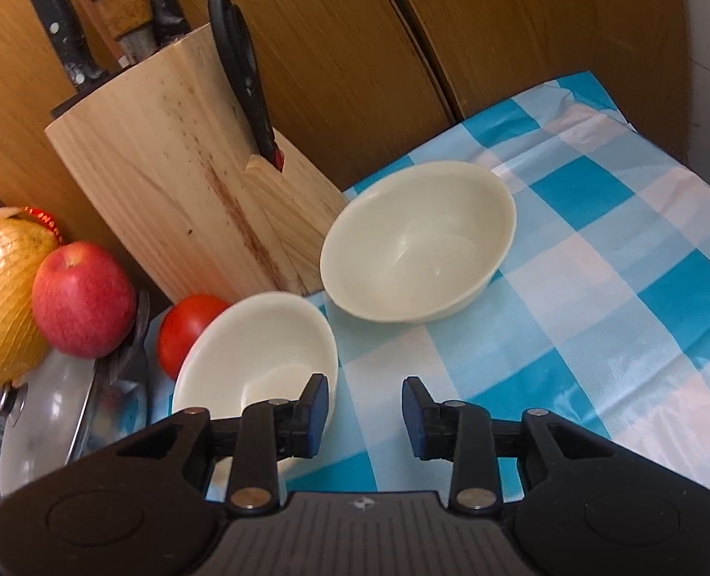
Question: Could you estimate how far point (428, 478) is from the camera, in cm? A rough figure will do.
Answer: 17cm

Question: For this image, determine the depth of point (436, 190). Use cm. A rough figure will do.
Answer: 24cm

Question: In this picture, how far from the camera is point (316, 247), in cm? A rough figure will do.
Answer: 25cm

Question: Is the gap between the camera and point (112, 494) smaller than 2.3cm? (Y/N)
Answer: N

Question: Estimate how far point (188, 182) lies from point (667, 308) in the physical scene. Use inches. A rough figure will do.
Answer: 11in

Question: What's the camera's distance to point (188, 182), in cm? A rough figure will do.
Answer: 21cm

